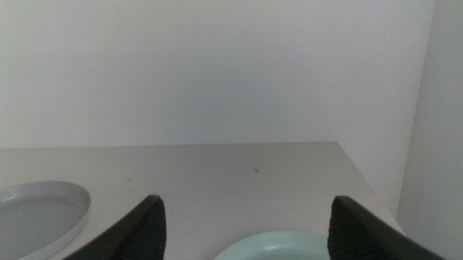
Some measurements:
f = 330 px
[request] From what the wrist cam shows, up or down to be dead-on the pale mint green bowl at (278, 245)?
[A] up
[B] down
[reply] B
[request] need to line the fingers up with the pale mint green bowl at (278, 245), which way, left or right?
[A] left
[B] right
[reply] B
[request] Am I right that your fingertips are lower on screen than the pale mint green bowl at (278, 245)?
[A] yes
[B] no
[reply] B
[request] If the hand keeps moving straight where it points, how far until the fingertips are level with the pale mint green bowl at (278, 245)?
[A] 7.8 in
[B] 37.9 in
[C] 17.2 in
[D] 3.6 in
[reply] A
